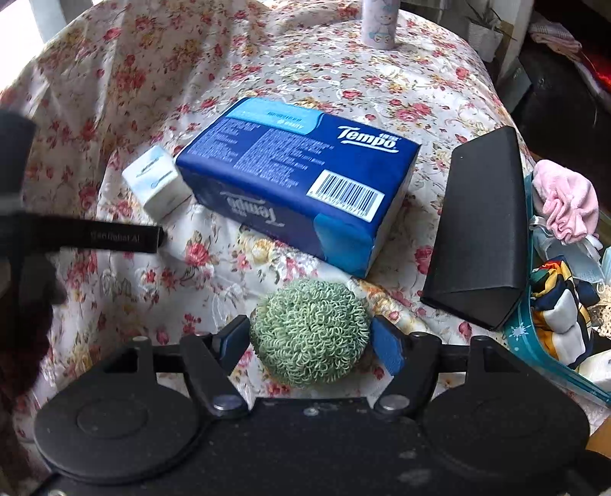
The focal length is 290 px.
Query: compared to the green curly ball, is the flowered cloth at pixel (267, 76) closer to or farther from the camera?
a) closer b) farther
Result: b
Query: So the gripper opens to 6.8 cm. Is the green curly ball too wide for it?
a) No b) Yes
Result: a
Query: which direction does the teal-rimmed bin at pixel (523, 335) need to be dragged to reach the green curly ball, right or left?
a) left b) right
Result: a
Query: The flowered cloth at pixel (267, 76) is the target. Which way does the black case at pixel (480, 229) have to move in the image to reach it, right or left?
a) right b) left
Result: b
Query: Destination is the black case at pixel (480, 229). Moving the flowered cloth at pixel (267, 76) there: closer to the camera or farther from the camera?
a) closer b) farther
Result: a
